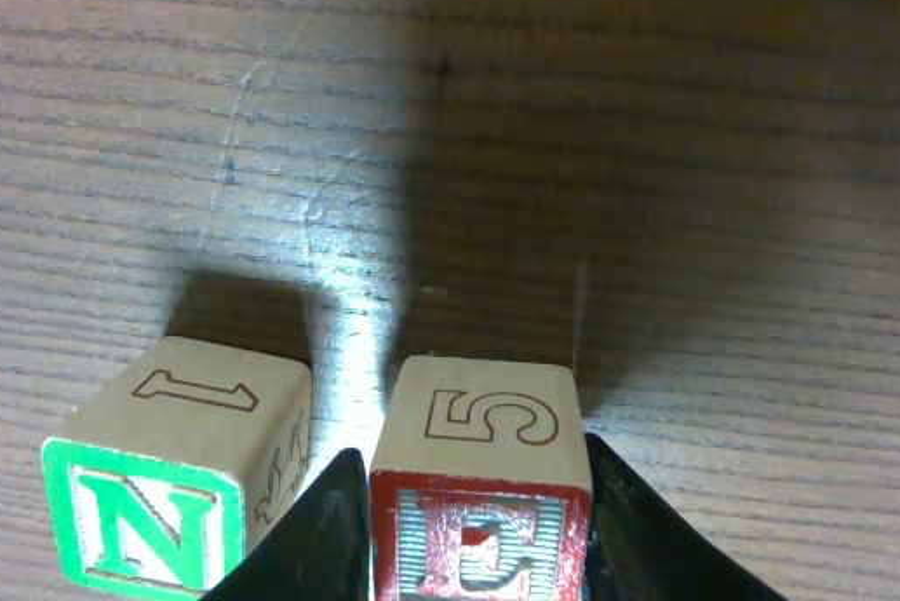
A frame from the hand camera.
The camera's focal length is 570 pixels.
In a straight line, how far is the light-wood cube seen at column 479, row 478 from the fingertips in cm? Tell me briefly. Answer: About 2.1 centimetres from the light-wood cube seen at column 479, row 478.
